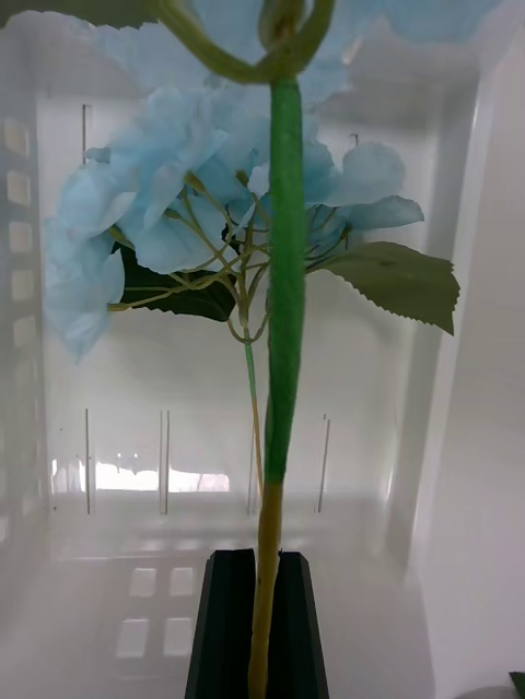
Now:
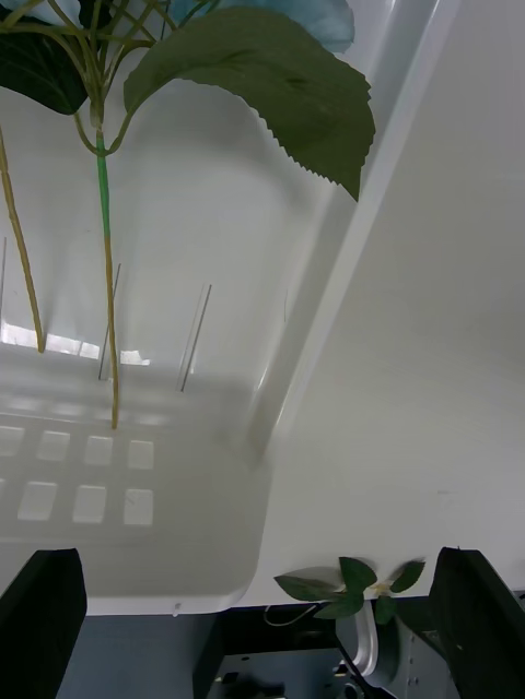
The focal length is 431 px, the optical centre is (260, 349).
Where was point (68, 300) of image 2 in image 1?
[219, 449]
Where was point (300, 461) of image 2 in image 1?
[438, 566]
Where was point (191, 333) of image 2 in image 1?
[321, 459]
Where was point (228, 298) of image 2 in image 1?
[346, 424]
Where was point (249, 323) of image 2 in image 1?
[368, 442]
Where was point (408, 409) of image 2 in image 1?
out of view
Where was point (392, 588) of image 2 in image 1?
out of view
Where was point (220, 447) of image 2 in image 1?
[362, 561]
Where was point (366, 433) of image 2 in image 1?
[498, 527]
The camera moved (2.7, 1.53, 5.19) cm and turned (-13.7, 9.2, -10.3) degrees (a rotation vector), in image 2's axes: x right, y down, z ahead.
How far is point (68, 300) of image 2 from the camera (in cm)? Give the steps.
In image 1: (219, 449)
Lens distortion: small
Without the rotation = (219, 449) rotated by (13.7, -9.2, 10.3) degrees = (141, 331)
Parallax in x = 141 − 68 = 73 px
Pixels from centre = 141 − 260 = -119 px
Depth = (focal length × move right − pixels from centre × move ahead) / parallax = (431 × 2.7 − (-119) × 5.19) / 73 = (1163.7 − (-617.61)) / 73 = 1781.31 / 73 = 24.4 cm
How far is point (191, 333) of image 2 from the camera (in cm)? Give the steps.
In image 1: (321, 459)
Lens distortion: small
Without the rotation = (321, 459) rotated by (13.7, -9.2, 10.3) degrees = (240, 356)
Parallax in x = 240 − 191 = 49 px
Pixels from centre = 240 − 260 = -20 px
Depth = (focal length × move right − pixels from centre × move ahead) / parallax = (431 × 2.7 − (-20) × 5.19) / 49 = (1163.7 − (-103.8)) / 49 = 1267.5 / 49 = 25.9 cm
